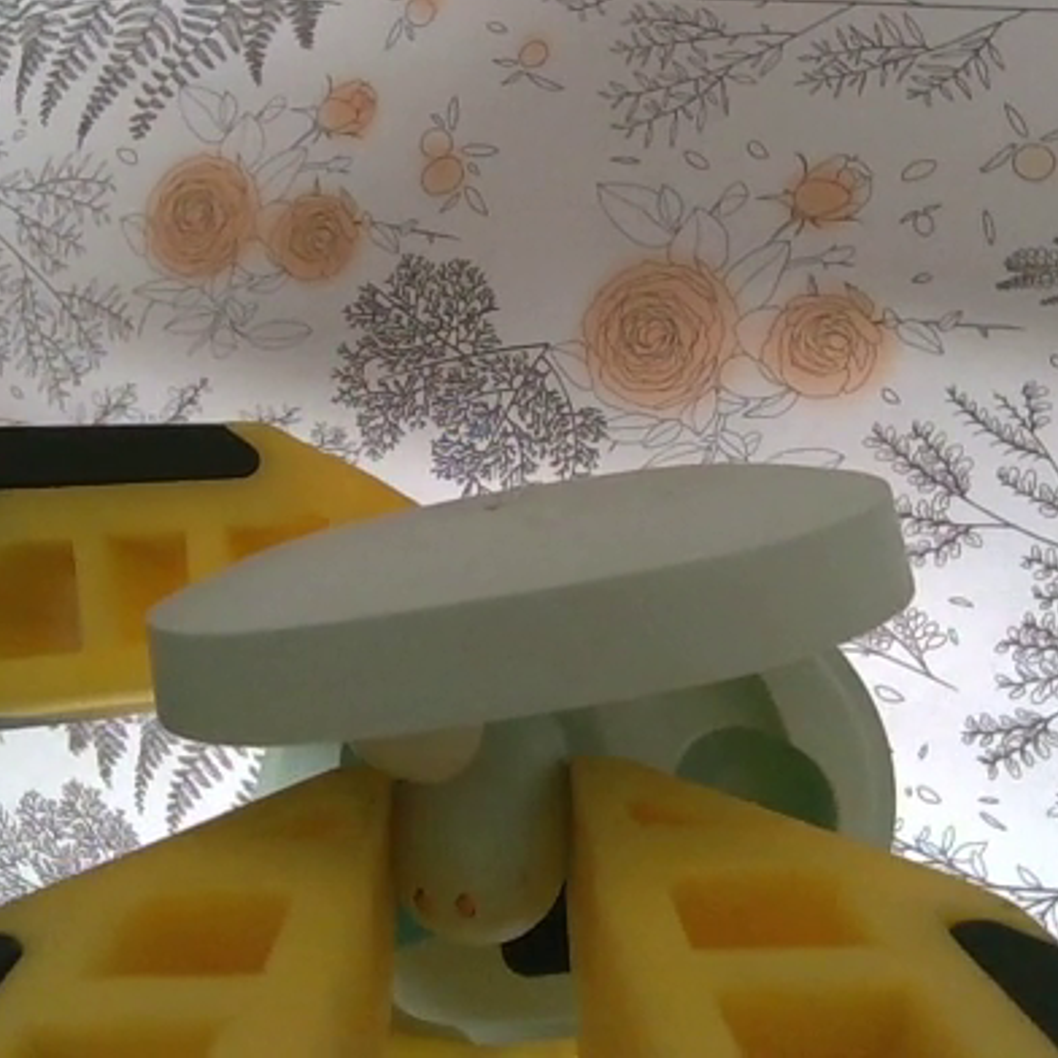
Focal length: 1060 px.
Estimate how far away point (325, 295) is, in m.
0.309
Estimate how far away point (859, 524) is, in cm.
7.2
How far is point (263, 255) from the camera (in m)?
0.318
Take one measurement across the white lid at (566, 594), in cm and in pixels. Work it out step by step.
Actual size ≈ 5.4 cm
Opposite edges: (155, 663), (901, 539)
Size in pixels = √((901 - 155)² + (663 - 539)²) = 756 px
